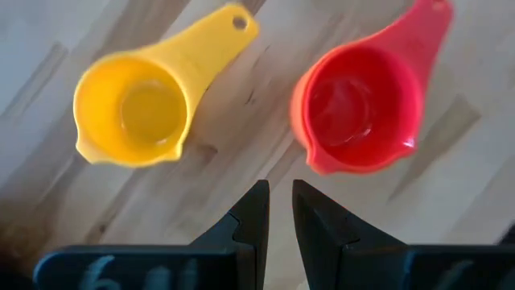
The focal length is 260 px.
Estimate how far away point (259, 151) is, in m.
0.219
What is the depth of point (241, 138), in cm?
21.6
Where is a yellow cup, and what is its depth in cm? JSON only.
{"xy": [140, 89], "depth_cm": 19.8}
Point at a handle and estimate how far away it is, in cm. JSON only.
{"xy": [410, 39], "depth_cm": 16.5}
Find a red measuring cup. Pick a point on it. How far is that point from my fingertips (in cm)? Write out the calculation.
Where the fingertips would meet: pixel (283, 193), depth: about 11.0 cm
Red measuring cup: pixel (356, 108), depth: about 21.5 cm
Ahead = object depth - fingertip depth = 21.5 - 11.0 = 10.5 cm
Right of the fingertips: about 7.0 cm
Down from the fingertips: about -5.1 cm
Total distance = sqrt(ahead^2 + right^2 + down^2) = sqrt(10.5^2 + 7.0^2 + (-5.1)^2) = 13.6 cm
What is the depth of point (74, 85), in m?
0.197
